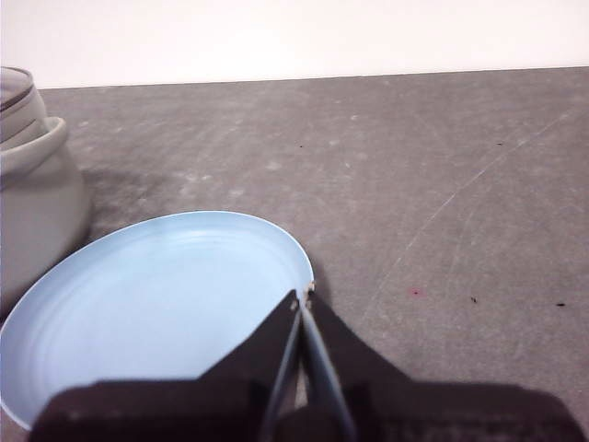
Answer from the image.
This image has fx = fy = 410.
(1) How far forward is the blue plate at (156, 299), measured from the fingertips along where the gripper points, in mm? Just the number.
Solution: 149
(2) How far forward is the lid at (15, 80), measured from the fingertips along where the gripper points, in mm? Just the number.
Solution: 237
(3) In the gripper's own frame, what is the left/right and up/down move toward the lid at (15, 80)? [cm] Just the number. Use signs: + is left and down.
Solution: (23.0, -5.6)
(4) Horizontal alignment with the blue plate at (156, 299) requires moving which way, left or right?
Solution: left
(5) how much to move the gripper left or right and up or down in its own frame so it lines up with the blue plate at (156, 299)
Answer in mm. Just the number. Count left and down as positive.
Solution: (106, 93)
